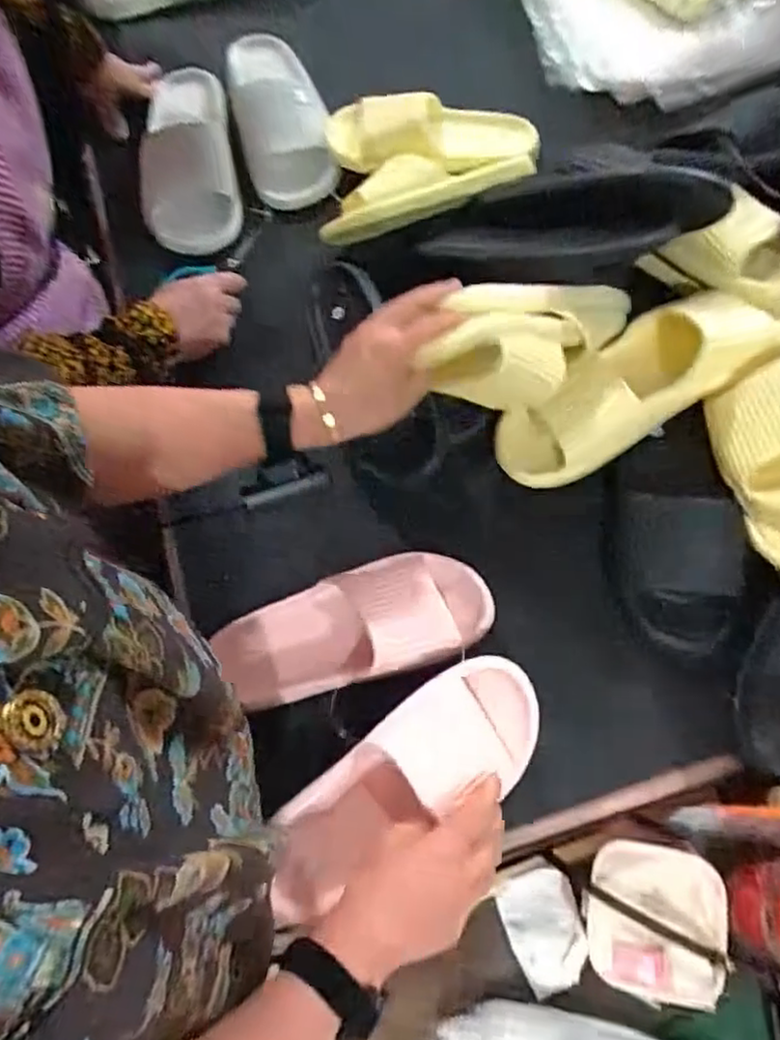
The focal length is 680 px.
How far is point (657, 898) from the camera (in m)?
0.565
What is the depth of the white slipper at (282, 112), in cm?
86.5
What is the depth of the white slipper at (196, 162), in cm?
82.4
